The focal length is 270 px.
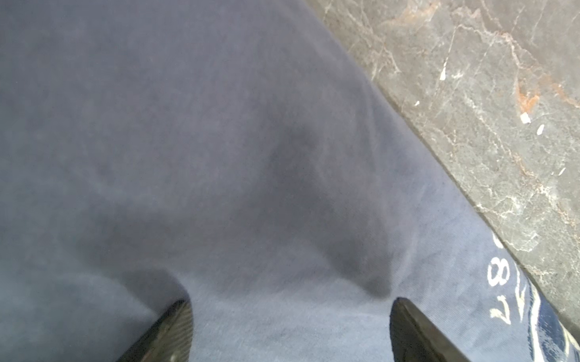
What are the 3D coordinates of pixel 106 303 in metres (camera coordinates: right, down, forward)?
(-0.060, 0.038, 0.090)

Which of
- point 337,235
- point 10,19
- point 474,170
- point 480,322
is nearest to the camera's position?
point 10,19

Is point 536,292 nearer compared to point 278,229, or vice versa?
point 278,229

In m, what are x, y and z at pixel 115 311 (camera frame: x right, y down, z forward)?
(-0.058, 0.041, 0.091)

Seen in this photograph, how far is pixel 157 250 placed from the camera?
91 mm

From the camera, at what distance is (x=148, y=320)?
3.74 inches

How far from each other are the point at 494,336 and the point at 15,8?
244mm

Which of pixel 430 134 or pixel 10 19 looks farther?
pixel 430 134

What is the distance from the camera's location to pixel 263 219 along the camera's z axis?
0.101 m

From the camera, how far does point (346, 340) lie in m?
0.125

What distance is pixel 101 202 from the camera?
0.083 metres

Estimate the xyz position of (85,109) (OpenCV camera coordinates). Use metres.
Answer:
(-0.059, -0.020, 0.077)

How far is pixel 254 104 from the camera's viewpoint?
9.2 cm

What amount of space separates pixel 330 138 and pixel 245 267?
56 mm

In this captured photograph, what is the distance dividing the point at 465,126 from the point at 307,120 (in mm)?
80

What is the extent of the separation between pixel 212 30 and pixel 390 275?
118mm

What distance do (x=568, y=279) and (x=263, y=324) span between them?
0.681ft

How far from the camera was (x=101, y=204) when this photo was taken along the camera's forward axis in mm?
83

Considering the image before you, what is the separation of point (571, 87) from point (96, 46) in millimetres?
218

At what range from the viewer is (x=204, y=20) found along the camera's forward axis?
82 mm

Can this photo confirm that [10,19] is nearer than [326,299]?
Yes

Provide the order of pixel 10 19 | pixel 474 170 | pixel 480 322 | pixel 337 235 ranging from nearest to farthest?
pixel 10 19 → pixel 337 235 → pixel 474 170 → pixel 480 322

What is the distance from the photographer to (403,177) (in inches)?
4.62
